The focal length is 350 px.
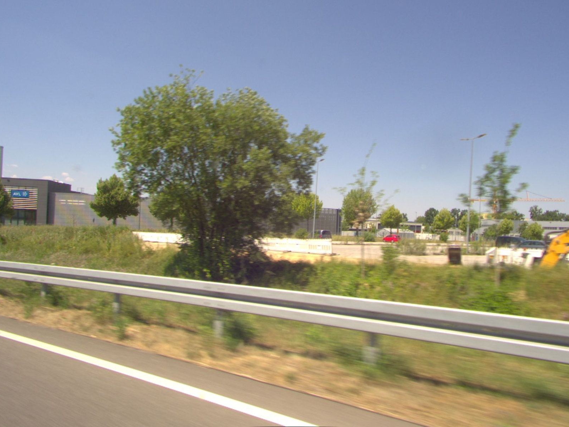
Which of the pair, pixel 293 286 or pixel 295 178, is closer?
pixel 293 286

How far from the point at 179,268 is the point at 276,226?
430 centimetres

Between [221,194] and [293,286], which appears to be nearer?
[293,286]

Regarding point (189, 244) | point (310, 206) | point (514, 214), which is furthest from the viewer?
point (310, 206)

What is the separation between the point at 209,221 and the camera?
14802mm

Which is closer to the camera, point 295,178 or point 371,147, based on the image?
point 371,147

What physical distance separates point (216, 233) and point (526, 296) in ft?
34.4

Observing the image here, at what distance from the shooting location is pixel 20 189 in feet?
259

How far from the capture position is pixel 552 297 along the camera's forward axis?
9.67 meters

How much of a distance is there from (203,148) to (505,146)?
10.3m

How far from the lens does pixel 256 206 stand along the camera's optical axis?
14198mm

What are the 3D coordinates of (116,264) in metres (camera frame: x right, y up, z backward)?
(-8.55, -2.50, -17.94)

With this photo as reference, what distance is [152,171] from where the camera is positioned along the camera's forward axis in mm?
14859

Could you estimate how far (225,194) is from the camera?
1343 cm

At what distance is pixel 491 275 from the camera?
1114 cm

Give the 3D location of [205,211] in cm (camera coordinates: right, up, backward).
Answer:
(-329, 6, -1458)

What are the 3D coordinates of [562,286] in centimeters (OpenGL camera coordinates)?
(792, -201, -971)

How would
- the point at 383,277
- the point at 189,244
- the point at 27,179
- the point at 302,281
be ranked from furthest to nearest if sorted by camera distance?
the point at 27,179 → the point at 189,244 → the point at 302,281 → the point at 383,277

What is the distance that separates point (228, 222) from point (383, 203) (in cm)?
591

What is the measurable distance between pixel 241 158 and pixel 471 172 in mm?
25192

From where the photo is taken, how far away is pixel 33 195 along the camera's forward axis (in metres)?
79.6

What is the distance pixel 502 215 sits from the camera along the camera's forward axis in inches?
438

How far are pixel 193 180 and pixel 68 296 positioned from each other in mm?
9010
